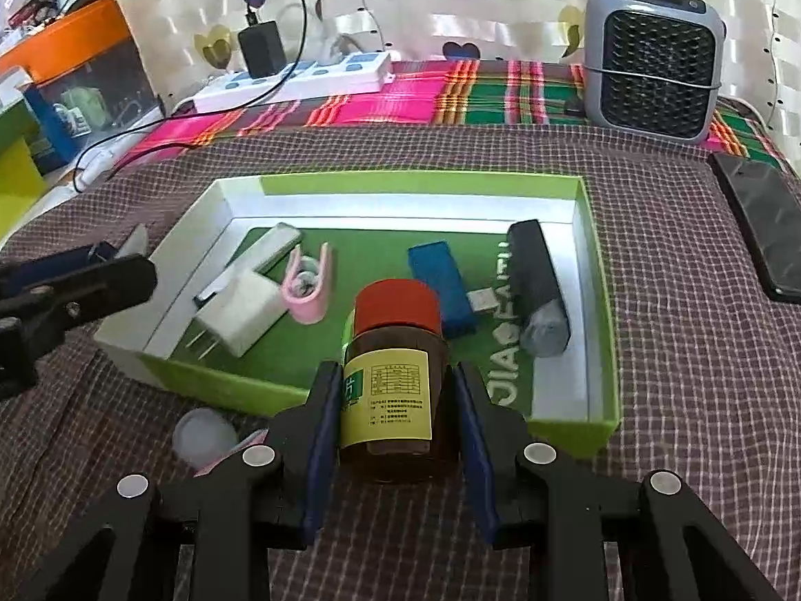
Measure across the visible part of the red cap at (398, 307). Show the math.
Physical size ~ 2.5 cm
Opposite edges: (354, 307), (438, 307)
Size in the image = 438 - 354 = 84 px
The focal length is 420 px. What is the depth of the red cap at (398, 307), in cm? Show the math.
Depth = focal length * physical size / size in the image = 420 * 2.5 / 84 = 12.5 cm
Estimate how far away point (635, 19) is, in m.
0.23
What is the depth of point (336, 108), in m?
0.41
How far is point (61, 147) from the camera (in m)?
0.49
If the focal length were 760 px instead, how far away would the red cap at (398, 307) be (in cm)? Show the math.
Depth = focal length * physical size / size in the image = 760 * 2.5 / 84 = 22.6 cm
